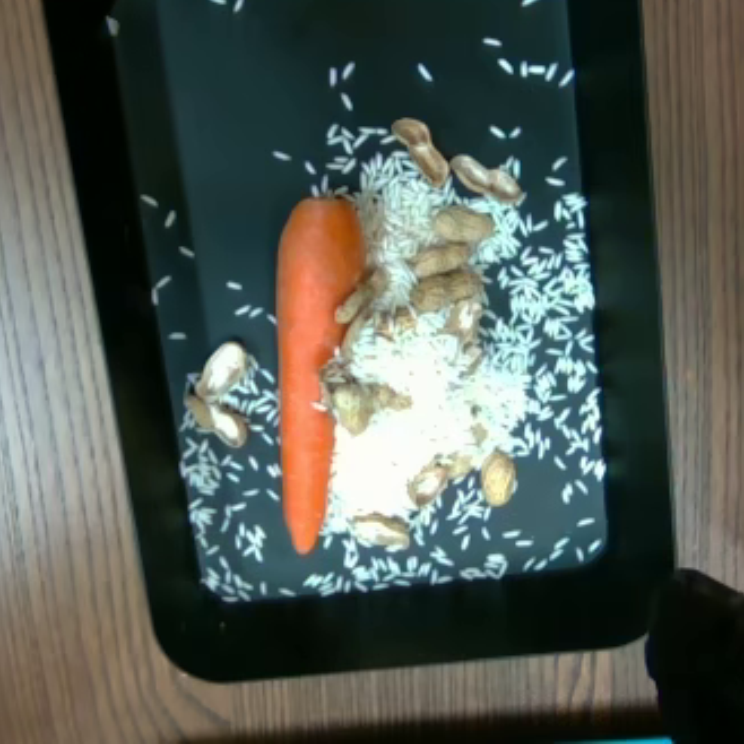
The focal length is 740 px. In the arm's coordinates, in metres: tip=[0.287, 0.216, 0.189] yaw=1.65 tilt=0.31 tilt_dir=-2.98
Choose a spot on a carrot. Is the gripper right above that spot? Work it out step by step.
Carrot: pixel (324, 245)
Going straight down, the gripper lands at: (314, 367)
Gap right in the image ≈ 0.003 m
Gap up in the image ≈ 0.044 m
Image right, in the arm's axes = (cos(yaw), sin(yaw)) = (cos(1.65), sin(1.65)) = (-0.079, 0.997)
Image up, in the arm's axes = (-sin(yaw), cos(yaw)) = (-0.997, -0.079)
Move = gap right × image right + gap up × image up = 0.003 × (-0.079, 0.997) + 0.044 × (-0.997, -0.079) = (-0.044, 0.000) m
Target = tip + move = (0.287, 0.216) + (-0.044, 0.000) = (0.243, 0.216) m
Length of the move = √((-0.044)² + 0.000²) = 0.044 m
Lined up (within 0.02 m)? 0.044 ≥ 0.02, so no
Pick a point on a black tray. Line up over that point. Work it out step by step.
Black tray: pixel (575, 609)
Going straight down, the gripper lands at: (314, 367)
Gap right in the image ≈ 0.106 m
Gap up in the image ≈ -0.102 m
Image right, in the arm's axes = (cos(yaw), sin(yaw)) = (cos(1.65), sin(1.65)) = (-0.079, 0.997)
Image up, in the arm's axes = (-sin(yaw), cos(yaw)) = (-0.997, -0.079)
Move = gap right × image right + gap up × image up = 0.106 × (-0.079, 0.997) + (-0.102) × (-0.997, -0.079) = (0.093, 0.114) m
Target = tip + move = (0.287, 0.216) + (0.093, 0.114) = (0.380, 0.330) m
Length of the move = √(0.093² + 0.114²) = 0.147 m
Already lined up (within 0.02 m)? 0.147 ≥ 0.02, so no
